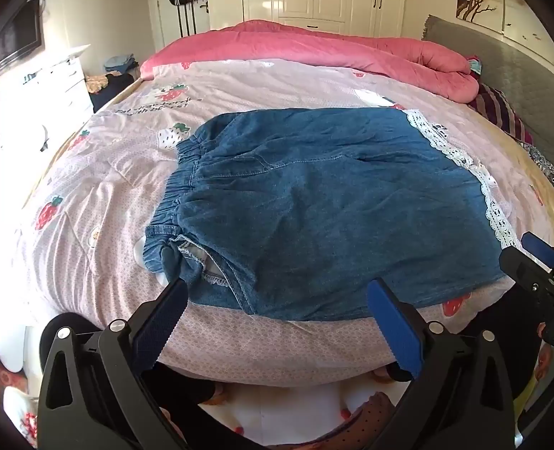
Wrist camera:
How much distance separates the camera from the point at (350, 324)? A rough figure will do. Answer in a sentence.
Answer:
The point at (350, 324) sits about 18 cm away.
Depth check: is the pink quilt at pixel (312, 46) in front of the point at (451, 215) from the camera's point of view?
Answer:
Nope.
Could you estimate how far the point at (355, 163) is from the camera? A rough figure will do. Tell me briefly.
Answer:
27 cm.
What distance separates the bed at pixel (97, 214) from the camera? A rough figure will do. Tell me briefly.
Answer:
Close to 22 cm.
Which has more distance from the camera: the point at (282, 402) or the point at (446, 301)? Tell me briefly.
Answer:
The point at (282, 402).
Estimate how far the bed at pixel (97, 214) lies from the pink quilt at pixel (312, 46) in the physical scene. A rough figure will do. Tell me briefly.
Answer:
About 80 cm apart.
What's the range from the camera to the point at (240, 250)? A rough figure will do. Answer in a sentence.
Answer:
I'd say 18 cm.
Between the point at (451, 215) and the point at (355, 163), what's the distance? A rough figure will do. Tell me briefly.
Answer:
About 15 cm, straight-line.
